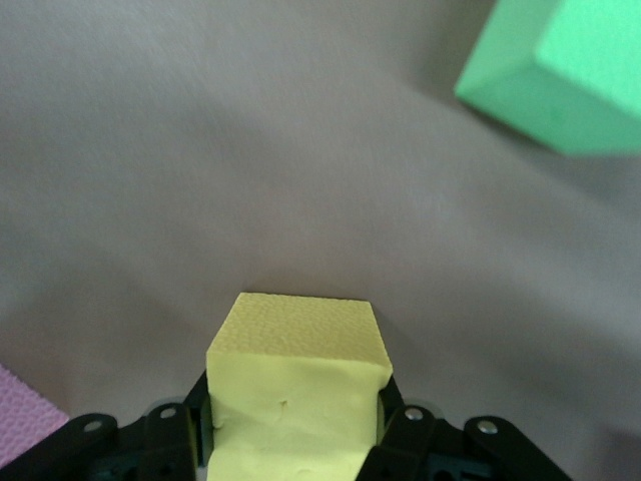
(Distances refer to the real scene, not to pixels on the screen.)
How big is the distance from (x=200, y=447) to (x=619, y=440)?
0.211 metres

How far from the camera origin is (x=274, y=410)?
0.429ft

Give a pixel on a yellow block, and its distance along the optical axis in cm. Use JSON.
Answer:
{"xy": [297, 385], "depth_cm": 12.9}

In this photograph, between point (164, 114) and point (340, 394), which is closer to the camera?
point (340, 394)

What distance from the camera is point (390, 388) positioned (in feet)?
0.435

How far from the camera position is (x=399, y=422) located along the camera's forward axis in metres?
0.111

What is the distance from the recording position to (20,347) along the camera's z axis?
0.181 meters

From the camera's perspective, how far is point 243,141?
6.55 inches

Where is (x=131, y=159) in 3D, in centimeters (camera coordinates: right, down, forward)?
(-8.3, -3.7, 16.6)

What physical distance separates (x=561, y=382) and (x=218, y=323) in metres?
0.171

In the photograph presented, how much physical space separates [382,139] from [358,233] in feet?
0.139

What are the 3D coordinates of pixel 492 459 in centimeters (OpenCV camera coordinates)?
(4.2, 5.3, 9.5)

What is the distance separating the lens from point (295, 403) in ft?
0.428

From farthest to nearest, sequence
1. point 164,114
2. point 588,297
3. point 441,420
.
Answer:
point 588,297 > point 164,114 > point 441,420

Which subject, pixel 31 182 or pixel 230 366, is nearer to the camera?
pixel 230 366

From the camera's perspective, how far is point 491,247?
0.178 m

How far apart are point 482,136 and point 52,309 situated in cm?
21.0

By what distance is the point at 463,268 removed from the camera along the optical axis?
0.180 meters
